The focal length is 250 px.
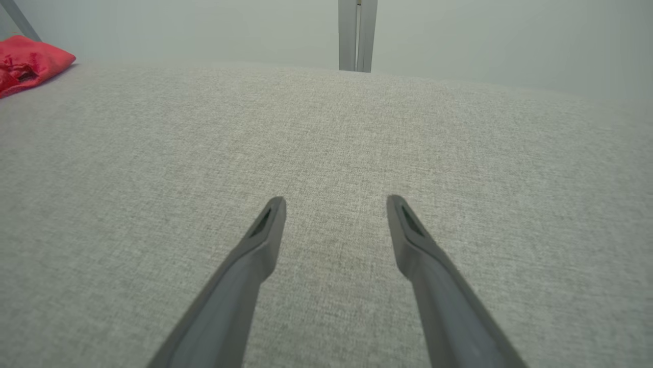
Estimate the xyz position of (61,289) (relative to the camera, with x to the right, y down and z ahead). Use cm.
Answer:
(-12.8, 5.1, 11.4)

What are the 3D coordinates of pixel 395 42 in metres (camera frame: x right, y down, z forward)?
(0.144, -0.293, 0.517)

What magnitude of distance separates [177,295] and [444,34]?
58.5 cm

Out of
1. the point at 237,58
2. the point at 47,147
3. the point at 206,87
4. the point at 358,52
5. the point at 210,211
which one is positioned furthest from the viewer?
the point at 237,58

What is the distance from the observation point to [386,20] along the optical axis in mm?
493

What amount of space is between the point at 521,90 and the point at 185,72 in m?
0.363

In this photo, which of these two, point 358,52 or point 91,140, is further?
point 358,52

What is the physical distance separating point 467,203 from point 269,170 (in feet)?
0.391

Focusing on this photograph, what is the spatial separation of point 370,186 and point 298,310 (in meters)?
0.079

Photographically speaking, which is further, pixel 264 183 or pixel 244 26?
pixel 244 26

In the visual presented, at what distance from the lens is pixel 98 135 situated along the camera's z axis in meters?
0.198

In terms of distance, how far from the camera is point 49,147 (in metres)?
0.190

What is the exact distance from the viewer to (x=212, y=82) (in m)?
0.263

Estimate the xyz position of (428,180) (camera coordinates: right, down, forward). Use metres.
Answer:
(0.063, -0.002, 0.154)

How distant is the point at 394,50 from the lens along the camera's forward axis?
529 millimetres

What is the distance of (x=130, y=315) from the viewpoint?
0.349ft

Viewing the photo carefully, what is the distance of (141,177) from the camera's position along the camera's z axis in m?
0.162

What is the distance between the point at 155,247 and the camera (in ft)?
0.417

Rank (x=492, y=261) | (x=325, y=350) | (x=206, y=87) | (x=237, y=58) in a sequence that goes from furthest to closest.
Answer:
(x=237, y=58), (x=206, y=87), (x=492, y=261), (x=325, y=350)

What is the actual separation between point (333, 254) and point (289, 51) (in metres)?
0.585

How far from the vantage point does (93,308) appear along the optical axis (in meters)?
0.108

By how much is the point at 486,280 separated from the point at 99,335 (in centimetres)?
17.0
